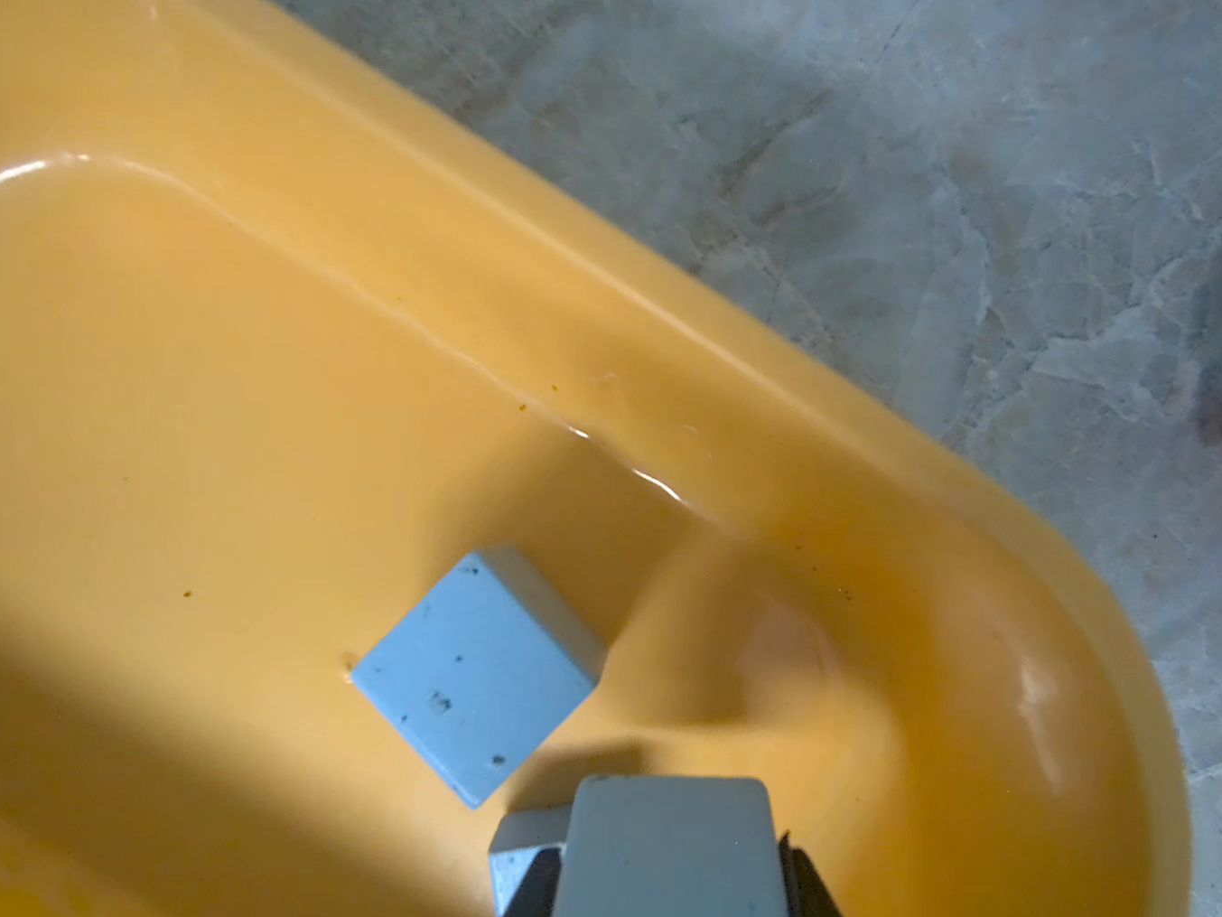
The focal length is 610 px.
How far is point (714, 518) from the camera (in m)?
0.13
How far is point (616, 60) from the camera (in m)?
0.13
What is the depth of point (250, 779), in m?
0.13
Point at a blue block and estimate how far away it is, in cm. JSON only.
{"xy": [486, 668], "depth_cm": 9.9}
